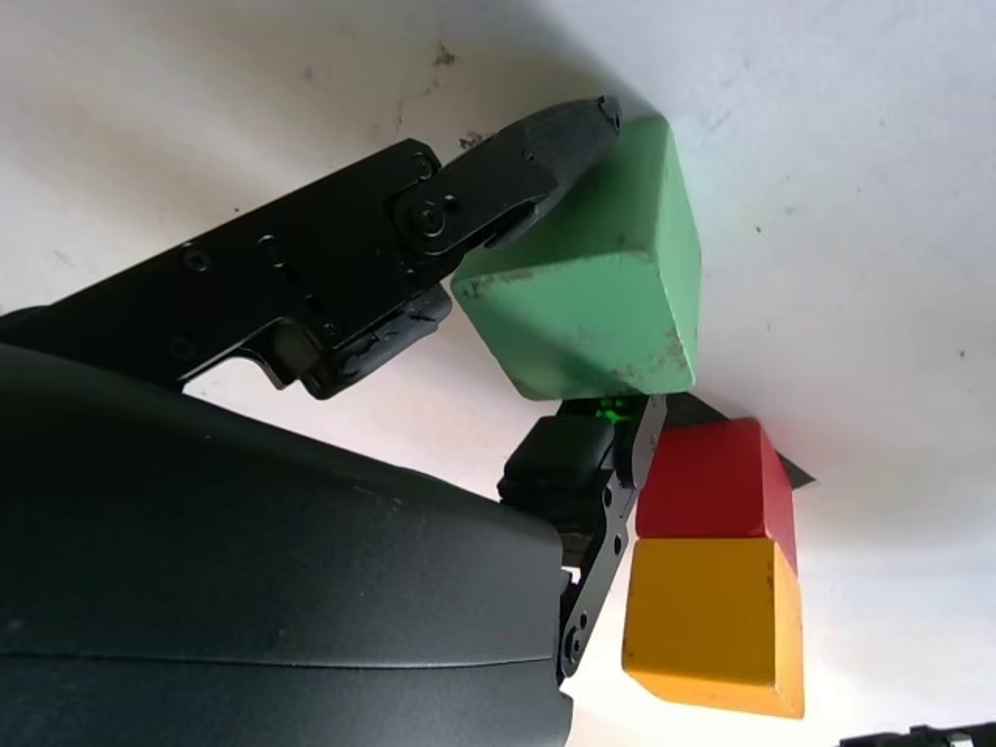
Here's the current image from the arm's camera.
**If you convert top-origin pixel y to y-up coordinates using y' = height - y, which has the larger y', the red block located at x=718, y=481 or the green block located at x=582, y=307?**
The green block.

**To turn away from the red block located at x=718, y=481, should the wrist camera pan right or left?**
Left.

**Which of the green block located at x=582, y=307 or the red block located at x=718, y=481 would a wiper moving upward from the image's bottom border reach sooner?**
The red block.

